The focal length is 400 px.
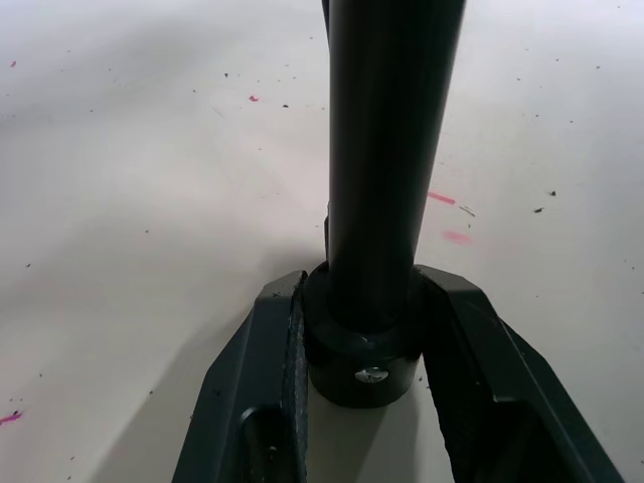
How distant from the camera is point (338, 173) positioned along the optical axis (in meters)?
0.07

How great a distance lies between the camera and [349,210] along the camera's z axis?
2.61 inches

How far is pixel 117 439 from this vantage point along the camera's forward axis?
90 mm

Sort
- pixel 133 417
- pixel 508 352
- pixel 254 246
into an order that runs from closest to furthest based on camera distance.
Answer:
pixel 508 352 → pixel 133 417 → pixel 254 246

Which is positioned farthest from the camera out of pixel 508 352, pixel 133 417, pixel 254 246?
pixel 254 246

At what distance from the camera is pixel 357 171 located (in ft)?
0.20

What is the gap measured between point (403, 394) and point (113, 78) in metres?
0.20

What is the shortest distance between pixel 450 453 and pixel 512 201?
105 mm

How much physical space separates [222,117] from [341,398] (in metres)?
0.14

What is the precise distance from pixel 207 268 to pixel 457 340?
3.15 inches

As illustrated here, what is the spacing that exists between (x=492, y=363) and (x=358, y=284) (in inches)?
1.01

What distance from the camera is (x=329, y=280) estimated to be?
3.18 inches

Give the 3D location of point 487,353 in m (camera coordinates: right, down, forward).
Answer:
(0.026, 0.018, 0.064)

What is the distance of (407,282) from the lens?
7.7cm

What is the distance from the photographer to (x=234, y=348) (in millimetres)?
67

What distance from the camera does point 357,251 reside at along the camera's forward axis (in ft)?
0.23

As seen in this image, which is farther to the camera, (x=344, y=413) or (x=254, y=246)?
(x=254, y=246)

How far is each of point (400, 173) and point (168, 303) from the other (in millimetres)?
82

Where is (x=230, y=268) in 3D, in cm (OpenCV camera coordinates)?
(-2.9, 0.8, 12.2)

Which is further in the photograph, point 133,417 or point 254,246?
point 254,246

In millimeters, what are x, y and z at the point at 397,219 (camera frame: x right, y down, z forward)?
(12, -3, 65)

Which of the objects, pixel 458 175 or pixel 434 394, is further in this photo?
pixel 458 175

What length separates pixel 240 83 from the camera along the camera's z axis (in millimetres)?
196
